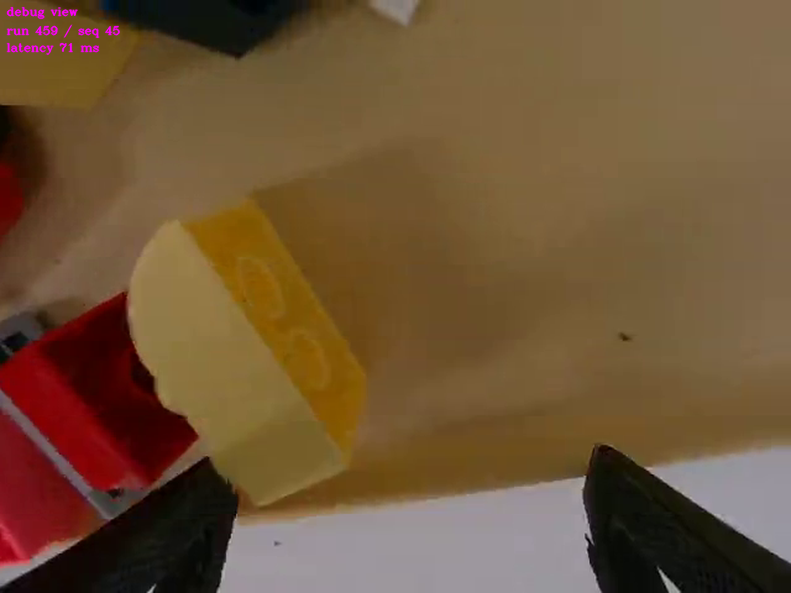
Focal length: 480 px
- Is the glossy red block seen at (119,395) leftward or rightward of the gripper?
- left
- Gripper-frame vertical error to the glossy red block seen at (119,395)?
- 19 mm up
